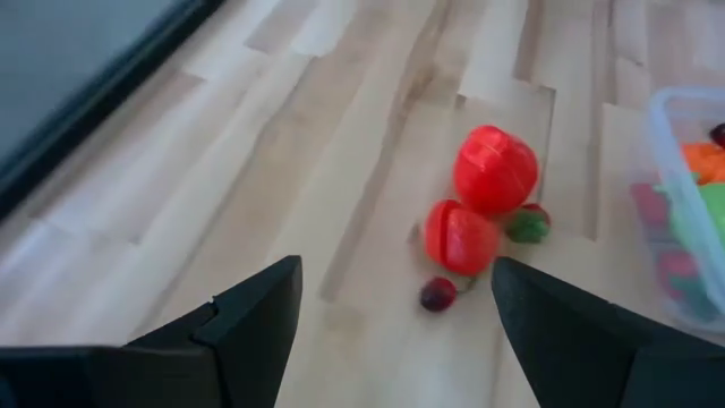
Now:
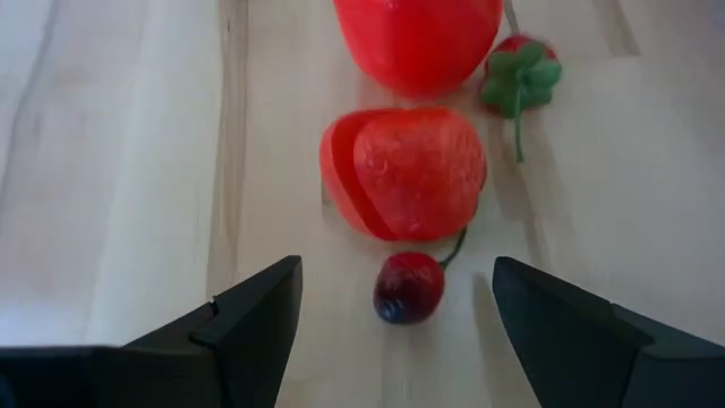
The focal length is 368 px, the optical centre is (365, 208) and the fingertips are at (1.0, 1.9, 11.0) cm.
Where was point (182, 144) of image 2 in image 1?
[347, 177]
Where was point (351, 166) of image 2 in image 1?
[446, 224]
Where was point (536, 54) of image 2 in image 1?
[540, 218]
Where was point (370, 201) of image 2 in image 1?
[446, 242]
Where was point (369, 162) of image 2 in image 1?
[455, 226]
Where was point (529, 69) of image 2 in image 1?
[535, 222]
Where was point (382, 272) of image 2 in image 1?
[425, 283]
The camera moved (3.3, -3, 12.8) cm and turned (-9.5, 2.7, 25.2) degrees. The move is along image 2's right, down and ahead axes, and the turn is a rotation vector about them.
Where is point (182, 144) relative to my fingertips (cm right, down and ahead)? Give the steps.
In image 1: (347, 177)
Lens distortion: small
With the camera's turn undone = (347, 177) rotated by (9.5, -2.7, -25.2) degrees = (304, 131)
Shift in x = 304 - 182 = 122 px
Pixels from centre = 304 - 365 = -61 px
Depth = (focal length * move right - pixels from centre * move ahead) / shift = (368 * 3.3 - (-61) * 12.8) / 122 = (1214.4 - (-780.8)) / 122 = 1995.2 / 122 = 16.4 cm
Right of the camera = (x - centre x) * depth / focal length = (182 - 365) * 16.4 / 368 = -8.2 cm
Down from the camera = (y - centre y) * depth / focal length = (144 - 208) * 16.4 / 368 = -2.9 cm
From the fingertips = (right, down, depth) - fingertips = (-8.2, -2.9, 16.4) - (1.0, 1.9, 11.0) = (-9.2, -4.8, 5.4) cm
If I closed now, would that point be between the fingertips? no
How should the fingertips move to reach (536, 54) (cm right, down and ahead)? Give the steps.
In image 1: (540, 218)
Lens distortion: small
With the camera's turn undone = (540, 218) rotated by (9.5, -2.7, -25.2) degrees = (498, 86)
Shift in x = 498 - 536 = -38 px
Pixels from centre = 498 - 365 = 133 px
Depth = (focal length * move right - pixels from centre * move ahead) / shift = (368 * 3.3 - 133 * 12.8) / (-38) = (1214.4 - 1702.4) / (-38) = -488 / (-38) = 12.8 cm
Right of the camera = (x - centre x) * depth / focal length = (536 - 365) * 12.8 / 368 = 5.9 cm
Down from the camera = (y - centre y) * depth / focal length = (54 - 208) * 12.8 / 368 = -5.4 cm
From the fingertips = (right, down, depth) - fingertips = (5.9, -5.4, 12.8) - (1.0, 1.9, 11.0) = (4.9, -7.3, 1.8) cm
If I closed now, would that point be between the fingertips? no
